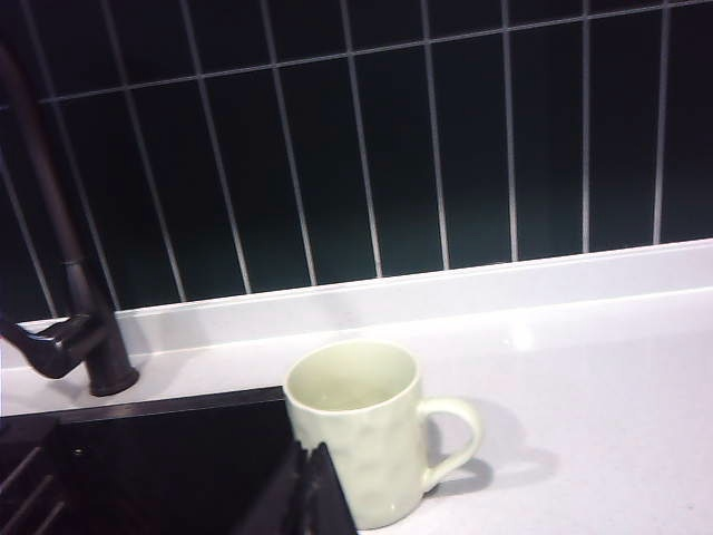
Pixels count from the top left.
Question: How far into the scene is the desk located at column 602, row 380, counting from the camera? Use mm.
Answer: 440

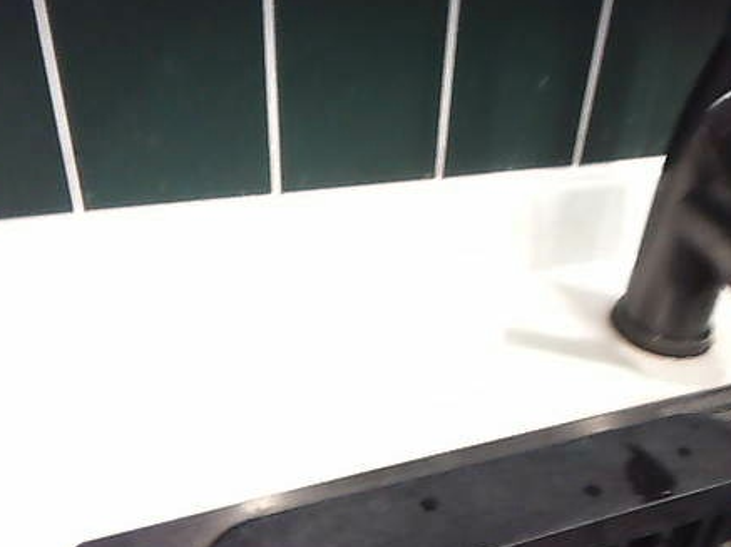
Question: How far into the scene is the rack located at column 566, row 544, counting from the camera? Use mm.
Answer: 251

